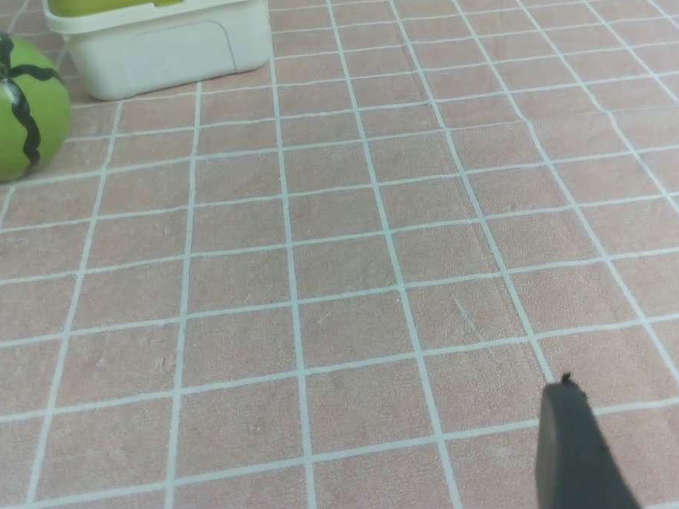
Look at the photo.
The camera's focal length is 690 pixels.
Q1. what is distance between the surface at (x=485, y=256) and the surface at (x=64, y=459)
(Unit: mm)
A1. 193 mm

Q2. Guess how far the surface at (x=154, y=89) is from the lens. (Unit: mm)
A2. 477 mm

Q3. What's the camera's distance to the surface at (x=429, y=47)? (Unit: mm)
A3. 483 mm

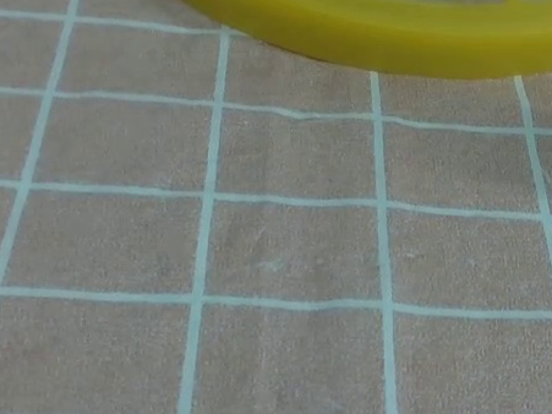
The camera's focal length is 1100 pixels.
Q4. what is distance between the surface at (x=157, y=331) and the surface at (x=100, y=141)
(Unit: mm)
A4. 72 mm

Q5. Guess how far the surface at (x=438, y=167) is from the lens. (Unit: mm)
A5. 316 mm

Q6. What's the camera's distance to the surface at (x=100, y=141)? (Unit: mm)
A6. 314 mm

